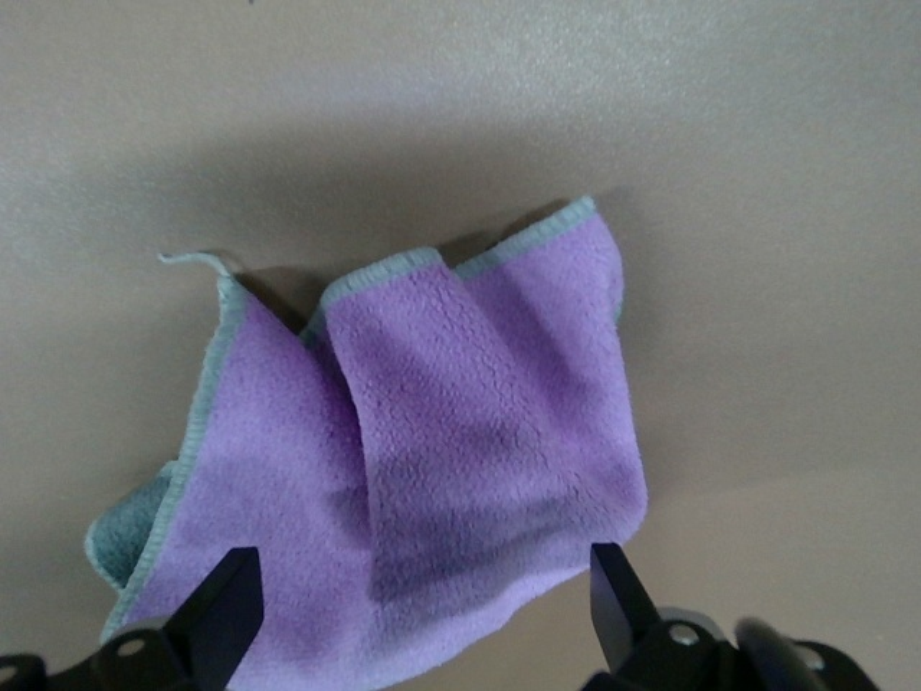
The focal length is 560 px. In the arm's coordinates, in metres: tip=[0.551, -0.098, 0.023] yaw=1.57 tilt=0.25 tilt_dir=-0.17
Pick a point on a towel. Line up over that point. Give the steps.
Towel: at (423, 457)
Where the gripper would land: (427, 550)
Gap right in the picture ≈ 0.000 m
Gap up in the picture ≈ 0.030 m
Picture right, in the arm's axes = (cos(yaw), sin(yaw)) = (cos(1.57), sin(1.57)) = (0.001, 1.000)
Picture up, in the arm's axes = (-sin(yaw), cos(yaw)) = (-1.000, 0.001)
Move = gap right · picture right + gap up · picture up = 0.000 · (0.001, 1.000) + 0.030 · (-1.000, 0.001) = (-0.030, 0.000) m
Target = tip + move = (0.551, -0.098) + (-0.030, 0.000) = (0.521, -0.098) m
Distance to move = √((-0.030)² + 0.000²) = 0.030 m
Lined up already (within 0.02 m)? 0.030 ≥ 0.02, so no
